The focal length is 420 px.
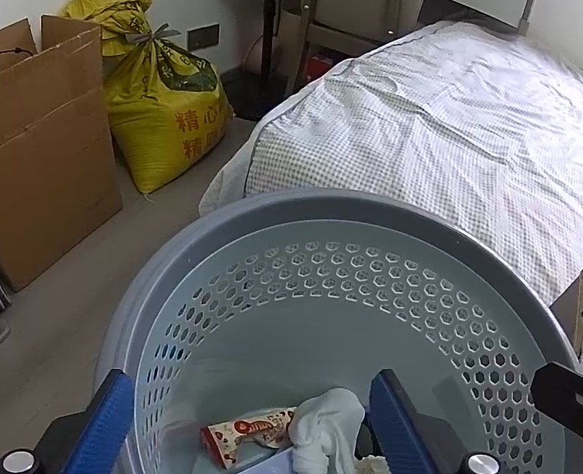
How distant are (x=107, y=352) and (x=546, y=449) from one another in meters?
0.246

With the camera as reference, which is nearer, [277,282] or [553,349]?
[553,349]

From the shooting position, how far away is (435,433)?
0.083 m

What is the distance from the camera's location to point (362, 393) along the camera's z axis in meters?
0.362

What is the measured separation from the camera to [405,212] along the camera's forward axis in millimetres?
268

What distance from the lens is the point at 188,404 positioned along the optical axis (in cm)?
27.7

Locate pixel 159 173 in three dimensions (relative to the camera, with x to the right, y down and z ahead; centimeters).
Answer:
(-38.9, -19.3, 120.7)

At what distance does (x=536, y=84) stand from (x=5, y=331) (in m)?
1.448

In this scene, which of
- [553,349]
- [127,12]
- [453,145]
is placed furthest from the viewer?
[127,12]

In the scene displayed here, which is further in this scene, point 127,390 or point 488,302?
point 488,302

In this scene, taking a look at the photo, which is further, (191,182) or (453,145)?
(191,182)

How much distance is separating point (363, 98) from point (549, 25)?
4.400 ft

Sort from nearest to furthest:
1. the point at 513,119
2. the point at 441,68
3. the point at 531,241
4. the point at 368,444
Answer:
the point at 368,444
the point at 531,241
the point at 513,119
the point at 441,68

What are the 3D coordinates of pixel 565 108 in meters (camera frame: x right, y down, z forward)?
(0.683, -0.335, 0.854)

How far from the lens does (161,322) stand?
199 mm

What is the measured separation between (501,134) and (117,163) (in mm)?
1094

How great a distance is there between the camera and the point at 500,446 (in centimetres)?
23.9

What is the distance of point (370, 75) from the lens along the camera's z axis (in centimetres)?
71.0

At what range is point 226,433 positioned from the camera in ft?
1.126

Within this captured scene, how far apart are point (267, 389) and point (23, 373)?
70.2 cm

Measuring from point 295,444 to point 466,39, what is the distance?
1.140m

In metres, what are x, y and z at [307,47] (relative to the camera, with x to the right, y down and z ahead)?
(0.065, -0.644, 1.335)

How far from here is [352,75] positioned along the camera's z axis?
719 mm
